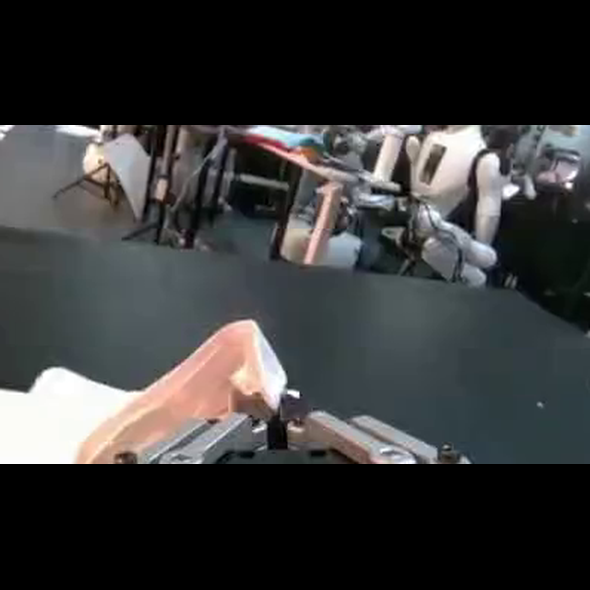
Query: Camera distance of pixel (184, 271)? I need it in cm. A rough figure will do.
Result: 57 cm
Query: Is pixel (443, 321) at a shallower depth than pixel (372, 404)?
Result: no
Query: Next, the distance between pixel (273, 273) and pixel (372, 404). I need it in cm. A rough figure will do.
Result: 26 cm
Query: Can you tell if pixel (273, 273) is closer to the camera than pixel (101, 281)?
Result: no
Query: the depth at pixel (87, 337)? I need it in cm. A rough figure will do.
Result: 39 cm
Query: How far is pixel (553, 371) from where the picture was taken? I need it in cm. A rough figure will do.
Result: 60 cm
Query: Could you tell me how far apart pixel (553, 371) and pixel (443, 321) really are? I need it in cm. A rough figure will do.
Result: 13 cm
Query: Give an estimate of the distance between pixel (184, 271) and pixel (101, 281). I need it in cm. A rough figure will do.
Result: 11 cm
